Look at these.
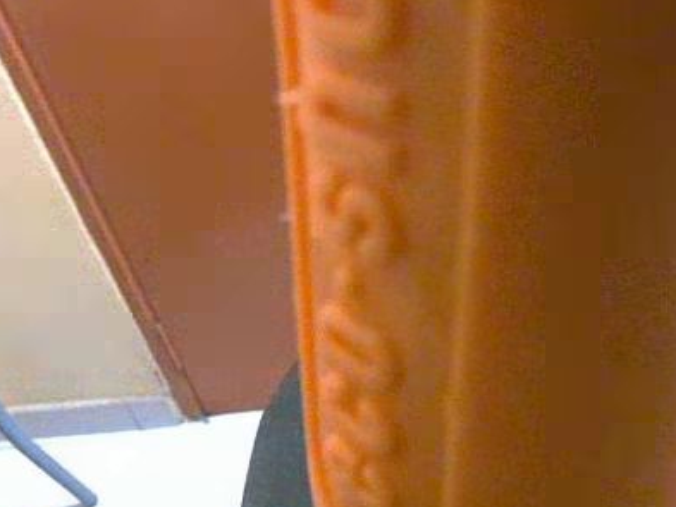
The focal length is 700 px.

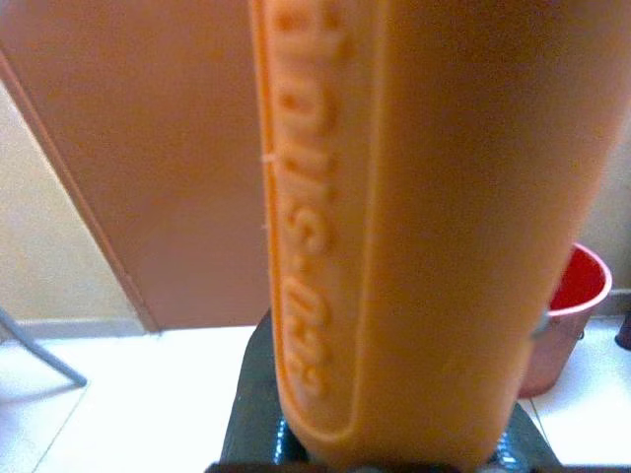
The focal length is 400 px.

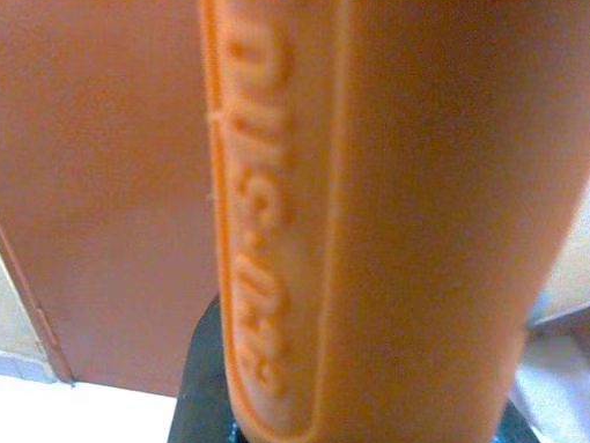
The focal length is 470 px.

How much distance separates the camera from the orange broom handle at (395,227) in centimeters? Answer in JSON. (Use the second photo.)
{"answer_cm": 5.3}

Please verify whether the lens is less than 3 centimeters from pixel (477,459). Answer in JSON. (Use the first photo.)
{"answer": false}

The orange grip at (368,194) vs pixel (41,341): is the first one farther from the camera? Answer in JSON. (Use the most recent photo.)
{"answer": false}

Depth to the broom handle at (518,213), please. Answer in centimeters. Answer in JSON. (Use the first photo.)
{"answer_cm": 5.0}

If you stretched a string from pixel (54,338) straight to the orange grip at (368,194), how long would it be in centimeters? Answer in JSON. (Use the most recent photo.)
{"answer_cm": 114.1}

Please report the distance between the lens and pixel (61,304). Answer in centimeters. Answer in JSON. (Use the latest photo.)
{"answer_cm": 95.5}

